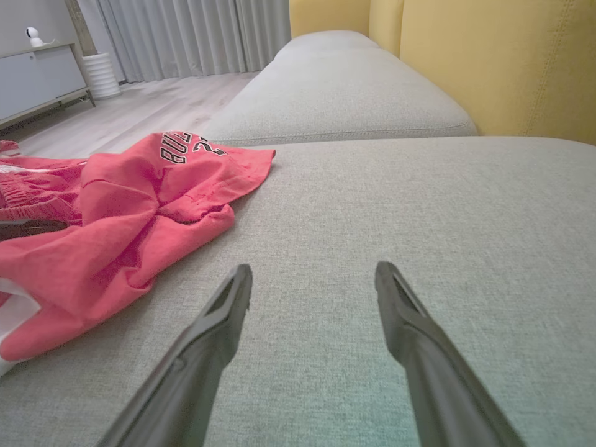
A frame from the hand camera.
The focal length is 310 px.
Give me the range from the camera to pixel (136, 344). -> That's 7 inches.
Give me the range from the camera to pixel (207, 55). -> That's 137 inches.
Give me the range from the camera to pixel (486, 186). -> That's 11 inches.
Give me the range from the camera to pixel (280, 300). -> That's 7 inches.
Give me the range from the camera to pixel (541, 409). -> That's 5 inches.
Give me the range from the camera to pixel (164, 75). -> That's 142 inches.
